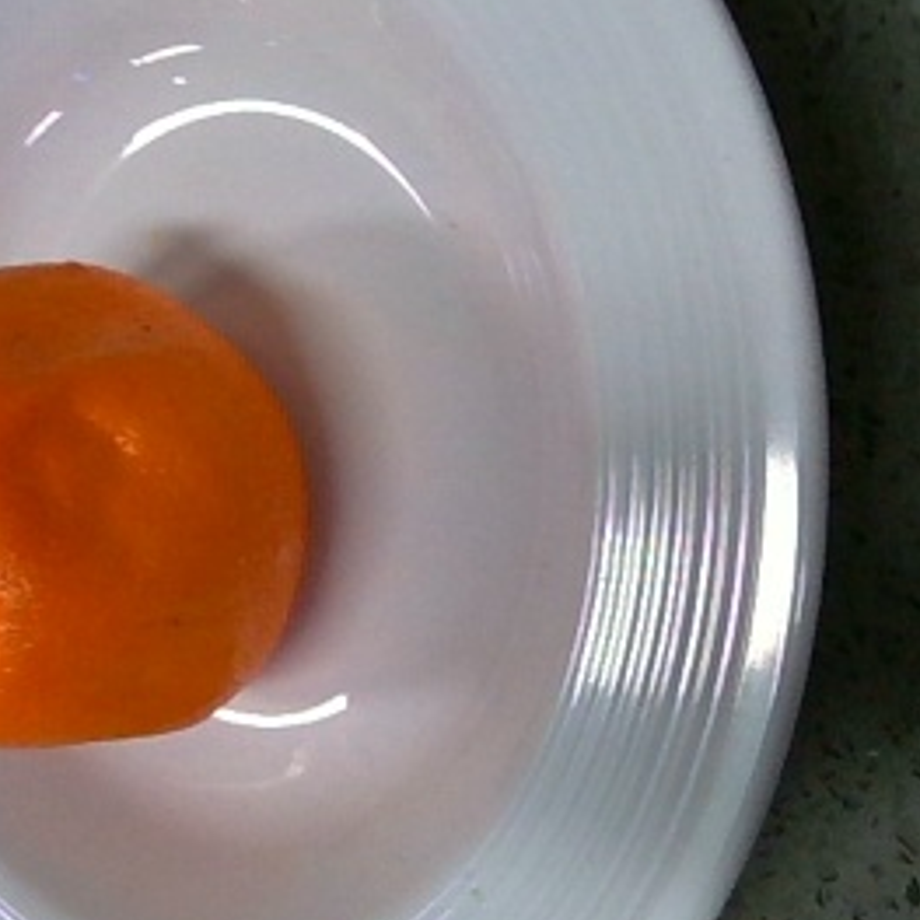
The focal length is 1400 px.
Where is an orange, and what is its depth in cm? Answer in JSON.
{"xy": [61, 491], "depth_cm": 18.0}
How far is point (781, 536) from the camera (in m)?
0.144
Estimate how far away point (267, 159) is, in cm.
21.9
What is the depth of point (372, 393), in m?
0.207
